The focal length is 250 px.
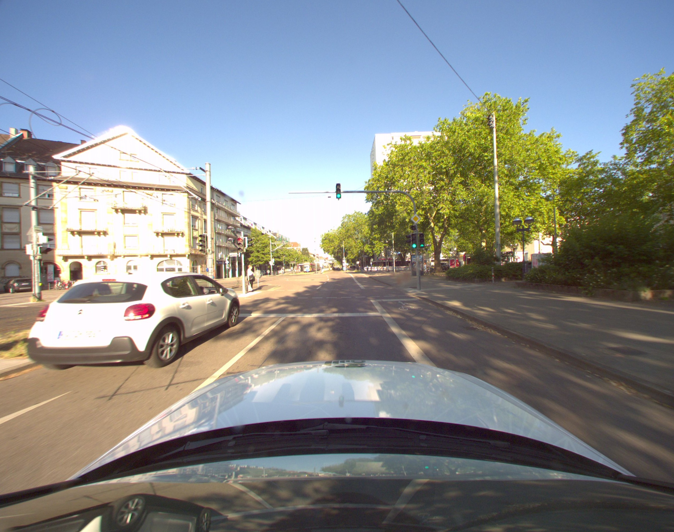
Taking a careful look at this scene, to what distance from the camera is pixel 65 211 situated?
36689mm

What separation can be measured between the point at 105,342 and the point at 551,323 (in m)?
8.20

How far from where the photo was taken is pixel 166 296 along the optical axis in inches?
163

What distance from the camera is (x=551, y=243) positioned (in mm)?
10121

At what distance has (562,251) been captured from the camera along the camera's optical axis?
9.51 metres

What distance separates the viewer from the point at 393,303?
10171mm

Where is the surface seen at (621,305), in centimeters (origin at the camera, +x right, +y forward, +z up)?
(758, 684, -110)

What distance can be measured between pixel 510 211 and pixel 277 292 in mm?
32544

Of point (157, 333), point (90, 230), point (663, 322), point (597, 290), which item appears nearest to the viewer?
point (157, 333)

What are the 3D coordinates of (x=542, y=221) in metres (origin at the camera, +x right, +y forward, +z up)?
(23.16, 29.06, 4.89)

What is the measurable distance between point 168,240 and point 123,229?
19.9 feet

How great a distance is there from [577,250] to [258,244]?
6935cm

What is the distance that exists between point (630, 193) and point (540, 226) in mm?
12916

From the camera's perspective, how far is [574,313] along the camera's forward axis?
633 centimetres

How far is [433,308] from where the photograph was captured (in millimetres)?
8899

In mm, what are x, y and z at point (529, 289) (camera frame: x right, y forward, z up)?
(8440, 11361, -1106)

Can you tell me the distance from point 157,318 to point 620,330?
8.18 meters

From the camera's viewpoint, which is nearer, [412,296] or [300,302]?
[300,302]

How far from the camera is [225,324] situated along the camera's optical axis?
20.2 ft

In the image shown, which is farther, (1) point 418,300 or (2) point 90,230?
(2) point 90,230

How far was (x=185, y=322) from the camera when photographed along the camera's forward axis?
446 cm

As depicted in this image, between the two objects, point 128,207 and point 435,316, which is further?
point 128,207

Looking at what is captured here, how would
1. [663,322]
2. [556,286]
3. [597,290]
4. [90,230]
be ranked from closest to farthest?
[663,322] → [597,290] → [556,286] → [90,230]
